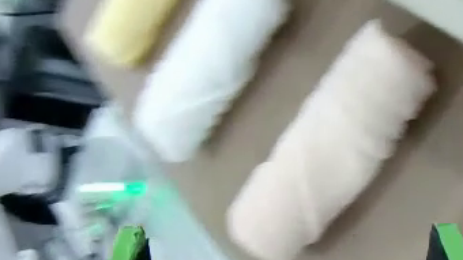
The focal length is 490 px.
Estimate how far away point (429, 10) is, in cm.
30.8
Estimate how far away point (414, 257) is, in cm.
37.7
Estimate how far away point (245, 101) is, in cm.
51.9
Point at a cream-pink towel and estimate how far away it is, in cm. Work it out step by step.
Position in the image: (334, 138)
Edge pixels: (253, 256), (408, 45)
Size in pixels = √((408 - 253)² + (256 - 45)²) = 262 px
Real size ≈ 21.2 cm
Depth = focal length × real size / size in pixels = 490 × 21.2 / 262 = 39.6 cm
